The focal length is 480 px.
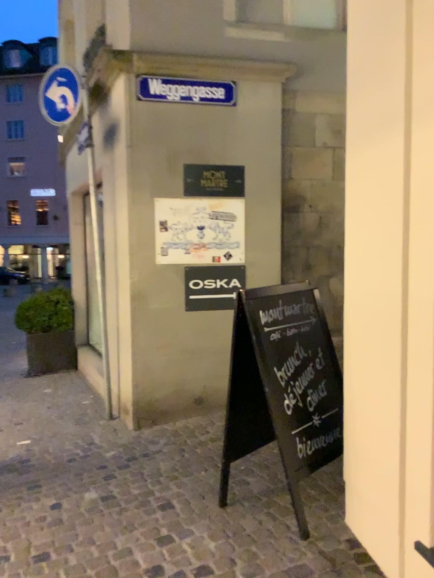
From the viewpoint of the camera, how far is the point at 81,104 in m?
4.29

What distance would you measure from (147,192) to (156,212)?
19 cm

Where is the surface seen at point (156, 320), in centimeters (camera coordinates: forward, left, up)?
(414, 52, -33)

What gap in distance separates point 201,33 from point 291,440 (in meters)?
3.50

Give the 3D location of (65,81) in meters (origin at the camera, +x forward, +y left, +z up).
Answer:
(4.39, 1.39, 1.86)

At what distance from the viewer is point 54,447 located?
12.5ft

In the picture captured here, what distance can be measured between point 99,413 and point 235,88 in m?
3.29

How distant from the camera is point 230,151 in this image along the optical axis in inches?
165

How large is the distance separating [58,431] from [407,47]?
3.87 meters

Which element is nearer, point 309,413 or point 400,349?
point 400,349

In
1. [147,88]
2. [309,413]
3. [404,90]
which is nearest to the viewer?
[404,90]

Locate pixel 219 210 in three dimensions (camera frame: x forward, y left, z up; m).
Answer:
(4.21, -0.03, 0.64)

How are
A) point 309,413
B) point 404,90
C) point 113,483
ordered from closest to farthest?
point 404,90
point 309,413
point 113,483

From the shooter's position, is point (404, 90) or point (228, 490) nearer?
point (404, 90)

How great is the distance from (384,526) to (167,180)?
3035 millimetres

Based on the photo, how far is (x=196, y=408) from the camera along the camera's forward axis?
4.31 meters

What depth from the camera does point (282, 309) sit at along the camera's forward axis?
2.62 metres

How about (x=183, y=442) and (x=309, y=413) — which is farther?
(x=183, y=442)

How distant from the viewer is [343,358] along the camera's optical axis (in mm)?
2373

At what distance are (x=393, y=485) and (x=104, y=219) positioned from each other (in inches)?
131

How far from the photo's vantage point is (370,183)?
2059 mm

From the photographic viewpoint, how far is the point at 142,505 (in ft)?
8.89

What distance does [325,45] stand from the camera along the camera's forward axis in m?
4.41
